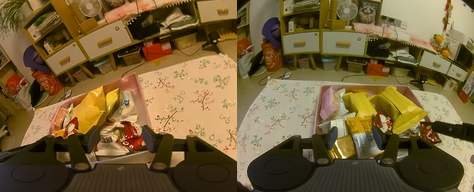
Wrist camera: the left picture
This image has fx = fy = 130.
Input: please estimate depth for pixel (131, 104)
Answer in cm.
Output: 24.5
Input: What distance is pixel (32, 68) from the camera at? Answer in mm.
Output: 1195
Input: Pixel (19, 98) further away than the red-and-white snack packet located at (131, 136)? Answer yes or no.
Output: yes
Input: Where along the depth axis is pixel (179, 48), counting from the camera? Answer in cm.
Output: 92.8
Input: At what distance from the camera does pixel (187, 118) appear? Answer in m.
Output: 0.219
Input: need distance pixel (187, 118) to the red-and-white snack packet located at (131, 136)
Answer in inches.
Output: 4.5
